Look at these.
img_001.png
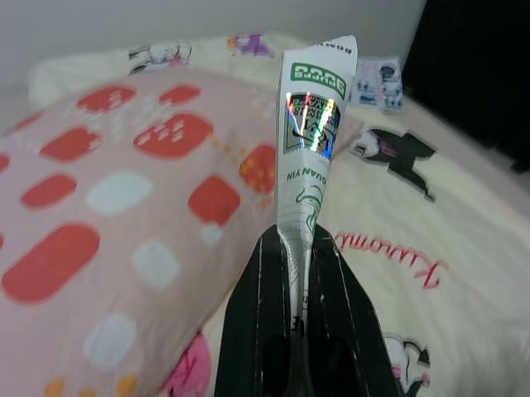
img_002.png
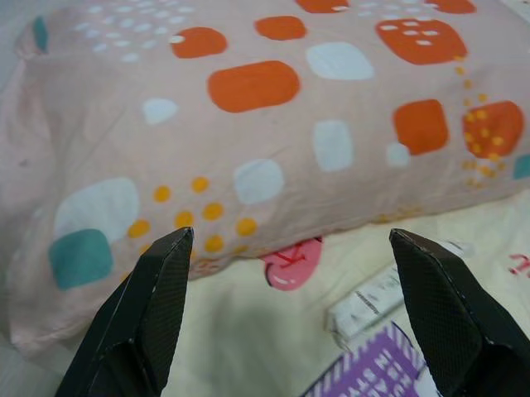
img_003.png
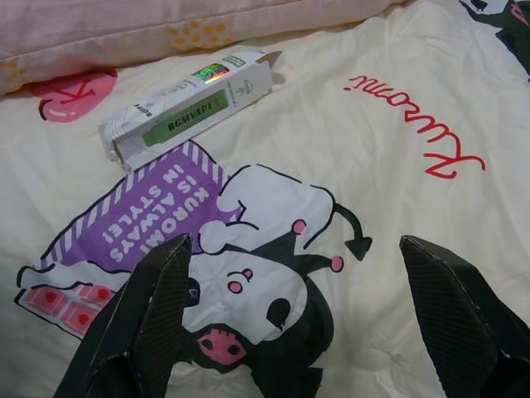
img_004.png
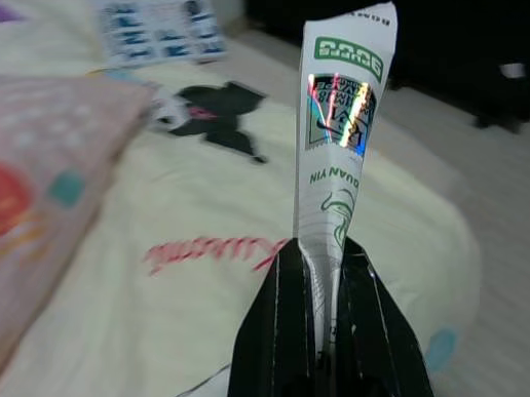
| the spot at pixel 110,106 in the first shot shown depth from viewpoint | 439 mm |
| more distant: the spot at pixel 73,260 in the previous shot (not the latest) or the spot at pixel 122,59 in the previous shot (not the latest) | The spot at pixel 122,59 in the previous shot (not the latest) |
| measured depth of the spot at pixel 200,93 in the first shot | 479 mm |
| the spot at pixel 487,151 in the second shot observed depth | 343 mm |
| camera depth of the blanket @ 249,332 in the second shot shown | 303 mm |
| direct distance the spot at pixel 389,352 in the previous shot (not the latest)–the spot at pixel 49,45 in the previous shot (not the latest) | 350 mm |
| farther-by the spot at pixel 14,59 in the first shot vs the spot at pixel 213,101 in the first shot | 348 mm |
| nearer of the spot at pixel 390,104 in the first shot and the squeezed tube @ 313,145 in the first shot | The squeezed tube @ 313,145 in the first shot |
